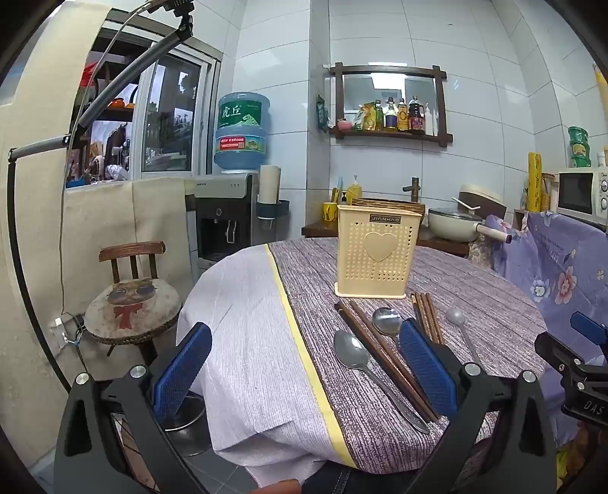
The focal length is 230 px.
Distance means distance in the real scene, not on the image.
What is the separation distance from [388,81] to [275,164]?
0.949 m

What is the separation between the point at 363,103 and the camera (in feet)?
4.047

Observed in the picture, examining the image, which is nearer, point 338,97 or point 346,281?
point 346,281

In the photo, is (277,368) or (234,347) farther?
(234,347)

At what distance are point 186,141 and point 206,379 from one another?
1.178 m

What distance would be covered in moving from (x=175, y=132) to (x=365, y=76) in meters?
1.214

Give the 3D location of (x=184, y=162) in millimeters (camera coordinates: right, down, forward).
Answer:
(-611, -471, 1001)

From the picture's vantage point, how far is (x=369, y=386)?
203mm

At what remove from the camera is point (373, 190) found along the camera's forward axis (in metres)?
1.365

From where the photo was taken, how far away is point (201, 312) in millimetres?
328

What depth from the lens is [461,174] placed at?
1.134 m

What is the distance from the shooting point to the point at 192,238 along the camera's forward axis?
42.25 inches

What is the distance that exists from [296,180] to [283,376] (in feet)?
3.378

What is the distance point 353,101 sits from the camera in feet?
4.113

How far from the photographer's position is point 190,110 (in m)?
0.954

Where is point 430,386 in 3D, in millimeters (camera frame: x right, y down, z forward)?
(48, 51, 70)

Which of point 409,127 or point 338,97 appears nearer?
point 409,127

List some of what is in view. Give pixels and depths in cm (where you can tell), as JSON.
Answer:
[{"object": "cream perforated utensil holder", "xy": [377, 252], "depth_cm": 37.3}, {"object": "round table", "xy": [474, 296], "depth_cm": 38.7}, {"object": "clear plastic spoon", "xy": [458, 323]}, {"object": "wooden-handled spoon", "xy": [386, 321], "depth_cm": 29.4}, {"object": "metal spoon", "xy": [355, 357], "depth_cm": 23.4}, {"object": "wooden chair", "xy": [131, 300], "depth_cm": 52.3}]
